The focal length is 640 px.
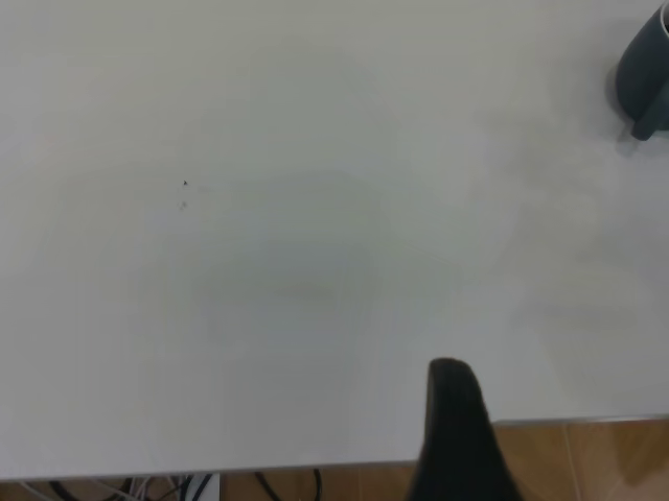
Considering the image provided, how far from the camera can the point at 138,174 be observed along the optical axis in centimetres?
53.1

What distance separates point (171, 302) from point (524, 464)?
107.6cm

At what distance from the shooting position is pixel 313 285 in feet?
1.637

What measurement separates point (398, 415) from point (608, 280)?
17.96 inches

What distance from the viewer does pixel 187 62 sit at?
0.578 m

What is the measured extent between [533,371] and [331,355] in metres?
0.151

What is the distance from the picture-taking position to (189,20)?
0.596 metres

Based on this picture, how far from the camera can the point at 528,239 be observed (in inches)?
20.54

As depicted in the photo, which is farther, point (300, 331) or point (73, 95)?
point (73, 95)

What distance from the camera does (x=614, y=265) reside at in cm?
51.6

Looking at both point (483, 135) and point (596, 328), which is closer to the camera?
point (596, 328)

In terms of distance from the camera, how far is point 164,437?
451 millimetres

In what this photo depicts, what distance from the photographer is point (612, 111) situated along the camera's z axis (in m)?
0.574

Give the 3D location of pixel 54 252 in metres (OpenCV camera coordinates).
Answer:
(-0.222, -0.005, 0.501)

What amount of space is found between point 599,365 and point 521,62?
0.284 meters

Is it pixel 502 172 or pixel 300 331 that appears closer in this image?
pixel 300 331

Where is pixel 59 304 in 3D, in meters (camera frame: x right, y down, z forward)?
(-0.212, 0.035, 0.485)
